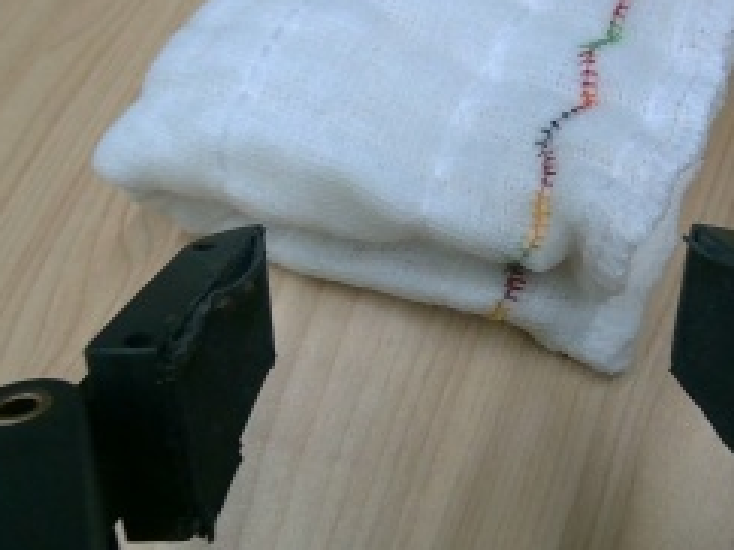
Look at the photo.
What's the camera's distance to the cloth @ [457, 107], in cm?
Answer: ~14.6cm
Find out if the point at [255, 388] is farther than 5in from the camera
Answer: no
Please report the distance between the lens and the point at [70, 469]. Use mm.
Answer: ~64mm
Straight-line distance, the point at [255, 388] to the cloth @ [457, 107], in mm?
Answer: ~81mm
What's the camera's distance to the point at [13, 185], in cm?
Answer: ~21.6cm
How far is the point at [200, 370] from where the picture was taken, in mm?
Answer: ~80mm
